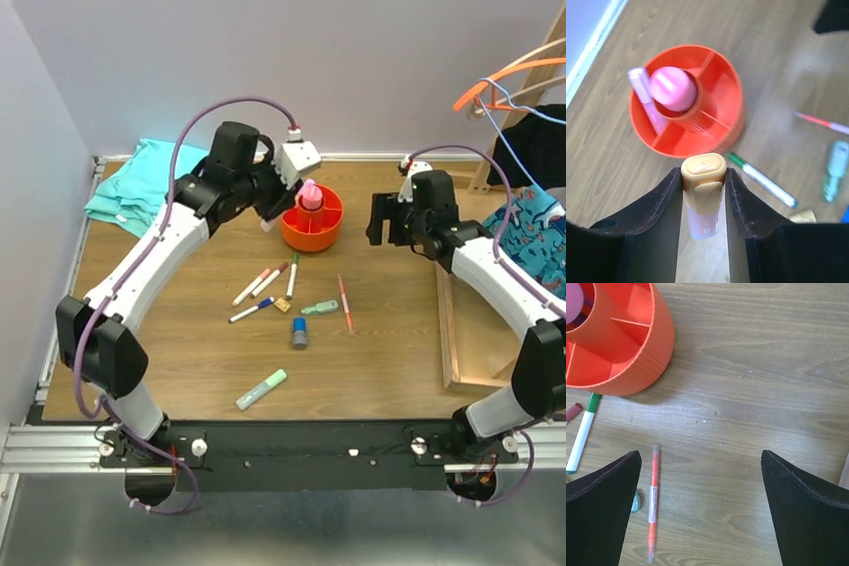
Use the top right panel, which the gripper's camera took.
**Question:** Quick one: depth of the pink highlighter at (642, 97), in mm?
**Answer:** 341 millimetres.

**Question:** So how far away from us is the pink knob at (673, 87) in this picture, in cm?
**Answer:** 27.6 centimetres.

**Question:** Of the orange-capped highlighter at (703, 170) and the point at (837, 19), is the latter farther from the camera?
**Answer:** Yes.

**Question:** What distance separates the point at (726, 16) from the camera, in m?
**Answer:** 0.444 metres.

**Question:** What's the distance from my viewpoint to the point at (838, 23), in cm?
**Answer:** 22.2 centimetres.

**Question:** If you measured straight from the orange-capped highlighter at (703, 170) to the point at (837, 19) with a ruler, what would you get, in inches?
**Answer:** 7.3 inches.

